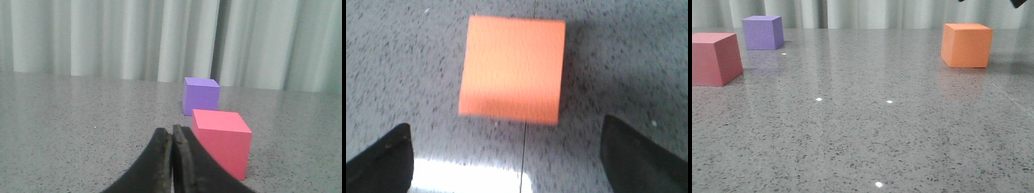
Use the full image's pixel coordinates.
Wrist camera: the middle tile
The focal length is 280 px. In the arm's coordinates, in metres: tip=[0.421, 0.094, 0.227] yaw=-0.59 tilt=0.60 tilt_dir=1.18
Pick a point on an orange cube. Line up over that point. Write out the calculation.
Orange cube: at (513, 69)
Spot straight below the gripper: (527, 134)
Error right in the image ~ -0.003 m
Error up in the image ~ 0.040 m
Image right, in the arm's axes = (cos(yaw), sin(yaw)) = (cos(-0.59), sin(-0.59)) = (0.831, -0.556)
Image up, in the arm's axes = (-sin(yaw), cos(yaw)) = (0.556, 0.831)
Move = error right * image right + error up * image up = -0.003 * (0.831, -0.556) + 0.040 * (0.556, 0.831) = (0.020, 0.035) m
Goal = tip + move = (0.421, 0.094) + (0.020, 0.035) = (0.441, 0.129) m
Distance to move = sqrt(0.020**2 + 0.035**2) = 0.040 m
Already lined up (within 0.02 m)? 0.040 >= 0.02, so no
